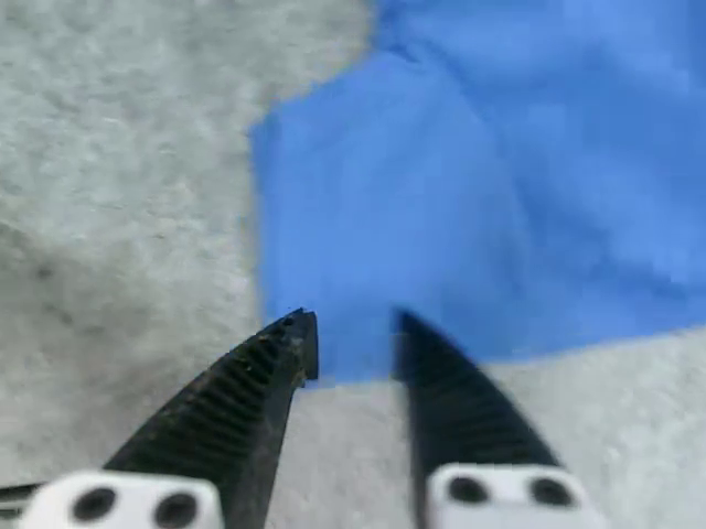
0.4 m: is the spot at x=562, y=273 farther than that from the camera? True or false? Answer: False.
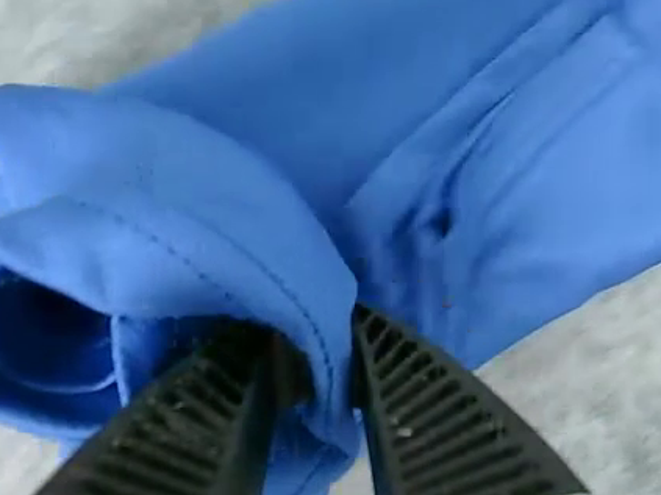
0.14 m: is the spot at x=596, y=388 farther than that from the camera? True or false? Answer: True.
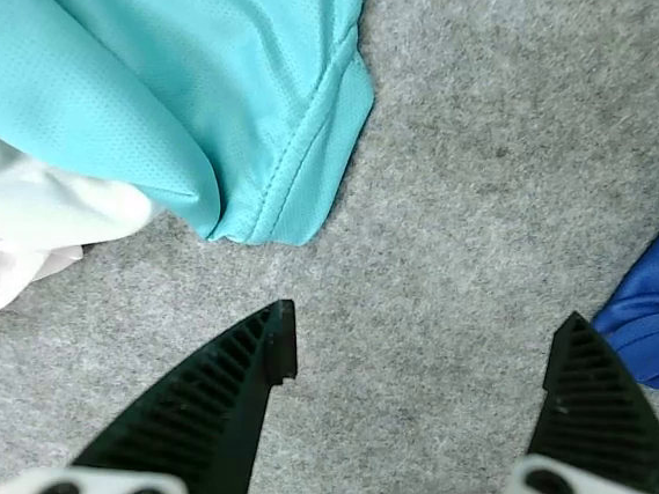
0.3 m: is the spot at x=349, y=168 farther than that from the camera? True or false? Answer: False.
